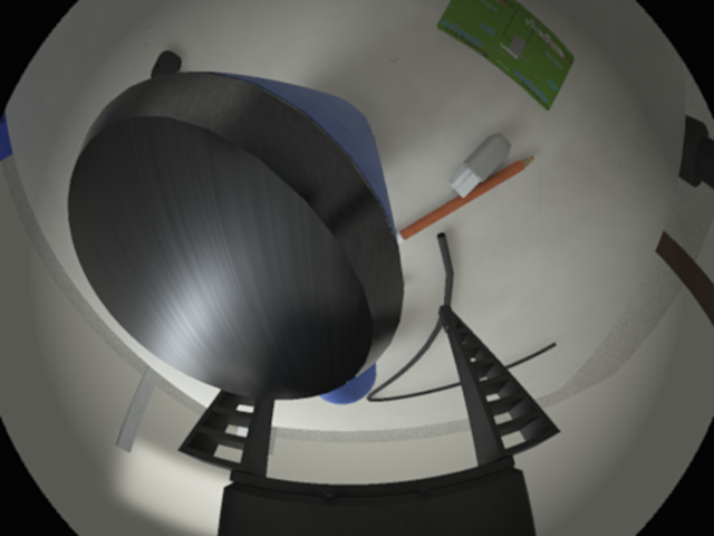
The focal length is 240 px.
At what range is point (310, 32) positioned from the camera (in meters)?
0.081

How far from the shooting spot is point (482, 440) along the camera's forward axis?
81mm

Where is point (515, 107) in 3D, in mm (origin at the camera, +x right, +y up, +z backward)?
(94, 95, -98)

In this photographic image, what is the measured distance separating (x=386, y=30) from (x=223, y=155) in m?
0.133

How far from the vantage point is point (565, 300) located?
0.645 ft

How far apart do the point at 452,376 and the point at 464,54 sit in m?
0.346

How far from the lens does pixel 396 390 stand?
31.8cm

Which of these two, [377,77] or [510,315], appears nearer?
[377,77]

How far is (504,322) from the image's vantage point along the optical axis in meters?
0.216

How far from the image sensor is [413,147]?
4.82 inches

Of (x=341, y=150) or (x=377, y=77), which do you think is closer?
(x=341, y=150)

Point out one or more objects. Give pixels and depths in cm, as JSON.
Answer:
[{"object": "plug", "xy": [481, 163], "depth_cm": 11.2}, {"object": "key", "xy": [172, 69], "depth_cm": 8.1}, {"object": "can", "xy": [240, 231], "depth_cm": 2.0}, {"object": "card", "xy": [505, 49], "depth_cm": 7.6}, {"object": "pen", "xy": [462, 200], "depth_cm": 13.3}]

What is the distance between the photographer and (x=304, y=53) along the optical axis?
0.292ft

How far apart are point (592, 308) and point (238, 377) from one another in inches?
14.92

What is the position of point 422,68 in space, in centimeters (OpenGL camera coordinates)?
(3.4, 10.5, -9.3)

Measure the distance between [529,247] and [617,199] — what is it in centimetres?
11.5

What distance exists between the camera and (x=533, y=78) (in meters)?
0.083

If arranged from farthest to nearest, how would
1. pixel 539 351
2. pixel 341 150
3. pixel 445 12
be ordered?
pixel 539 351
pixel 445 12
pixel 341 150
